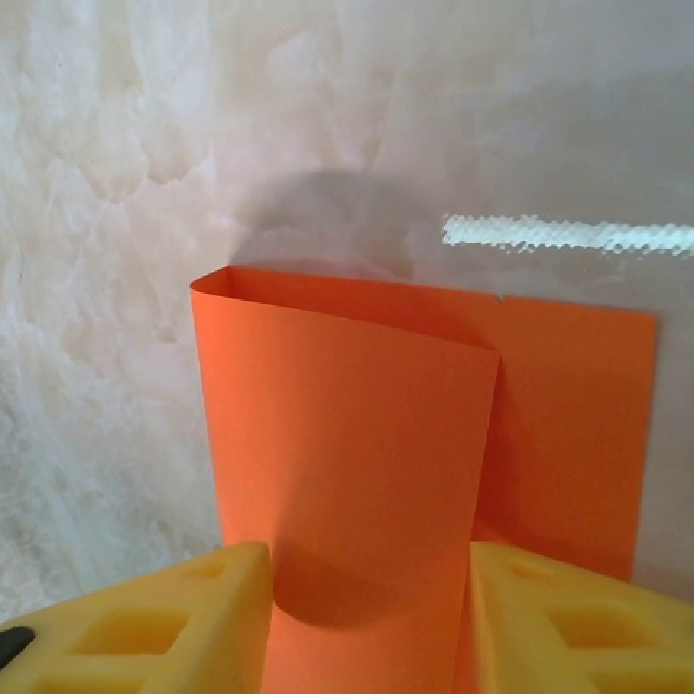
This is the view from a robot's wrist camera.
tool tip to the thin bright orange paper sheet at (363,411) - 1 inch
